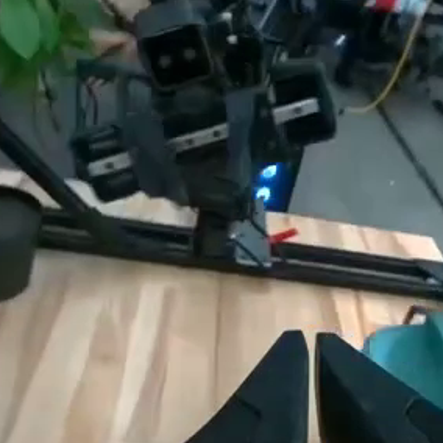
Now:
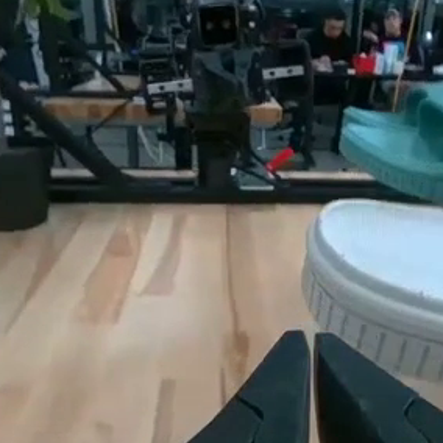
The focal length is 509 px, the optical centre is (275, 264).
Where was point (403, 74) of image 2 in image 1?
[423, 17]
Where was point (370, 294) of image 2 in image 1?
out of view
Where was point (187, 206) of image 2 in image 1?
[177, 274]
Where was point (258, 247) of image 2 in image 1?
[246, 362]
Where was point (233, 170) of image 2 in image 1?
[230, 243]
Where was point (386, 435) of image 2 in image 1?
on the gripper
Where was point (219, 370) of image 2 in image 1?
out of view
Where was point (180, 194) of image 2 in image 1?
[172, 258]
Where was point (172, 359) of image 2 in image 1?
out of view
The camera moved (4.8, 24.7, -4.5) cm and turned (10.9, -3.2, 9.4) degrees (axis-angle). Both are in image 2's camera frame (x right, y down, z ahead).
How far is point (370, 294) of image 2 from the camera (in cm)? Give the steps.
Same point in image 1: out of view, so can't triangulate
Depth by eye: about 13.4 cm
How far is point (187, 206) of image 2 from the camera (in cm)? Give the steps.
Same point in image 1: (177, 274)
Lens distortion: small
With the camera's turn undone = (177, 274) rotated by (-10.9, 3.2, -9.4) degrees = (215, 385)
Disparity in y = 385 - 206 = 179 px
Pixels from centre = 385 - 264 = 121 px
Depth = (focal length * move down - pixels from centre * move ahead) / disparity = (509 * 24.7 - 121 * (-4.5)) / 179 = (12572.3 - (-544.5)) / 179 = 13116.8 / 179 = 73.3 cm
